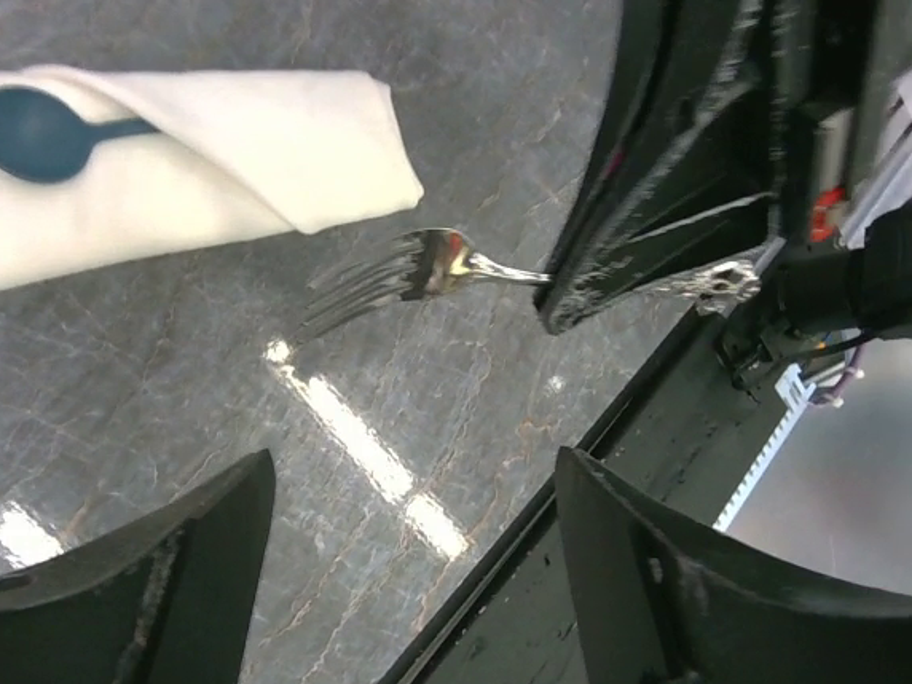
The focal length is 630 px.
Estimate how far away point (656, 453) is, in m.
0.461
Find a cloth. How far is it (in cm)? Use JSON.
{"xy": [260, 152], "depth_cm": 31.0}
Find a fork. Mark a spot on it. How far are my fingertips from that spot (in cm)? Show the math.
Where the fingertips would meet: at (413, 463), depth ~ 14.9 cm
Fork: at (428, 263), depth ~ 19.1 cm
Forward = object depth - fingertip depth = 19.1 - 14.9 = 4.2 cm
Right of the fingertips ~ 0.4 cm
Down from the fingertips ~ -5.6 cm
Distance = sqrt(forward**2 + right**2 + down**2) = sqrt(4.2**2 + 0.4**2 + (-5.6)**2) = 7.0 cm
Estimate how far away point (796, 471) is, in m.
0.534
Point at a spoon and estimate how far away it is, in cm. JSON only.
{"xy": [26, 131], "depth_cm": 26.4}
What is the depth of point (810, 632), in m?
0.051
